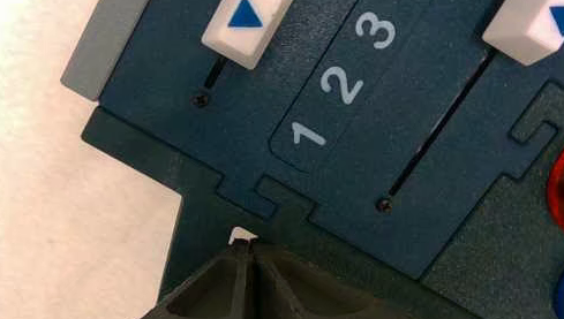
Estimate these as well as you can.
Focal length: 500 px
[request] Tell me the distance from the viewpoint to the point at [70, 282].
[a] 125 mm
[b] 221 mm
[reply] [b]
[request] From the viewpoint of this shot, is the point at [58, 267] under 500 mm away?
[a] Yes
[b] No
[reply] [a]
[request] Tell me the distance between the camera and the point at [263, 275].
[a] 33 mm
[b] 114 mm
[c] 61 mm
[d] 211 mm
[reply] [b]
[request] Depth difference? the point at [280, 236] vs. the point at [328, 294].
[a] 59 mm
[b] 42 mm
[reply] [b]
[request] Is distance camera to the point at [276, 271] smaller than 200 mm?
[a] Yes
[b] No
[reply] [a]
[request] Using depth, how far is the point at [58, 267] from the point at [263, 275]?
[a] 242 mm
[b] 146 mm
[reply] [b]
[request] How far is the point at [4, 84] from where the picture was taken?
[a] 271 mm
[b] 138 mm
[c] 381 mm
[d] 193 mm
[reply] [d]
